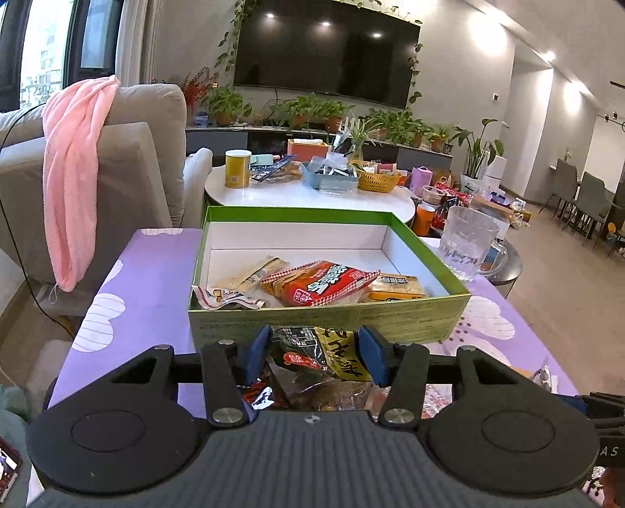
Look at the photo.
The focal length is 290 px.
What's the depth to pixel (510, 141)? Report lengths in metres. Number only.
3.124
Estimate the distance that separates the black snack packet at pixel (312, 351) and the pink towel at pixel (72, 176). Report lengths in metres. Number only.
0.451
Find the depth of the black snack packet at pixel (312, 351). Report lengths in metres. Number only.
0.140
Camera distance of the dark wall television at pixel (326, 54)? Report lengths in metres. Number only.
2.053
